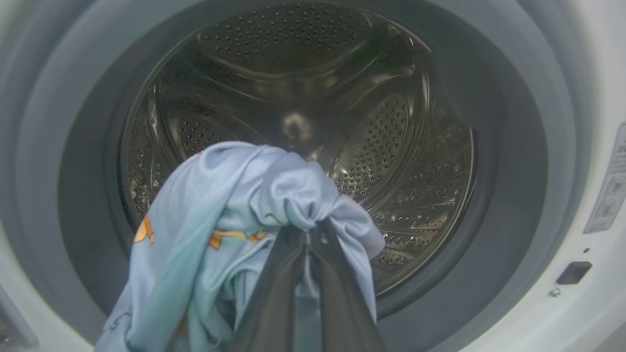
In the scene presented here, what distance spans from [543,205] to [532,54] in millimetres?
89

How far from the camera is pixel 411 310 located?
0.217 meters

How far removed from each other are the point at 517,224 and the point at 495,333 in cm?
11.5

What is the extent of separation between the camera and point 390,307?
23.2cm

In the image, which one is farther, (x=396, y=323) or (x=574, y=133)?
(x=396, y=323)

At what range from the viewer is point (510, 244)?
0.158 metres

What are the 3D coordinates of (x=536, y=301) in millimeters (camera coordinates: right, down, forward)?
(180, 104, 184)

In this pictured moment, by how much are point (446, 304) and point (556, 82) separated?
17.8 cm

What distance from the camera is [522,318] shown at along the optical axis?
189mm

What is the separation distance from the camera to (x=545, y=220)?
14.2cm

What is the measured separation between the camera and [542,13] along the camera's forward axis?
86mm

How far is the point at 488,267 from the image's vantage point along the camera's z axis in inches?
6.74

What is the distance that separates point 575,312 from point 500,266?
0.103 m

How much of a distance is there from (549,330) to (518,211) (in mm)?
138

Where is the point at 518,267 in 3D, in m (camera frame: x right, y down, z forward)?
(0.139, 0.064, 0.157)

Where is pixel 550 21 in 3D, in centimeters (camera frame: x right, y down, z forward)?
(9.3, -5.9, 8.8)

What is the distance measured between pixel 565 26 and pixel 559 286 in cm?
19.5

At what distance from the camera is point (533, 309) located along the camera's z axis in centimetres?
18.7

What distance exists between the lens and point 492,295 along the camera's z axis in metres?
0.169
